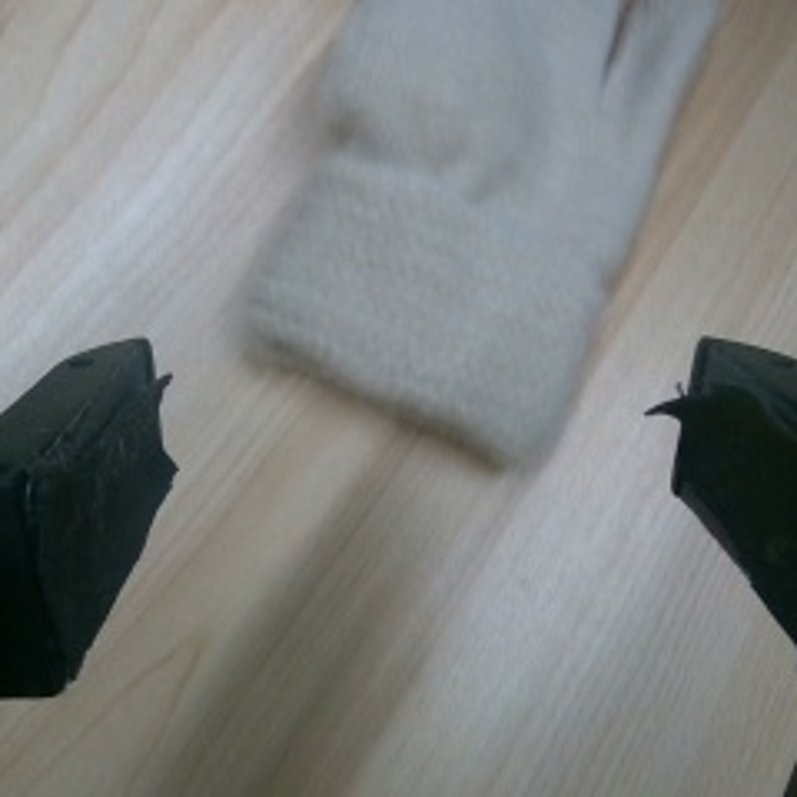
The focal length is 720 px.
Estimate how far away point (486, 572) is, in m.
0.162
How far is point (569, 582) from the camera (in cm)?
16.5
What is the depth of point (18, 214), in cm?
16.8
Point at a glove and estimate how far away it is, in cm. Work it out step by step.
Pixel: (446, 250)
Edge pixels: (335, 131), (628, 240)
Apparent span = √((628 − 335)² + (240 − 131)²) = 313 px
True span ≈ 7.8 cm
Distance from the camera = focal length × true span ÷ apparent span = 720 × 7.8 ÷ 313 = 17.9 cm
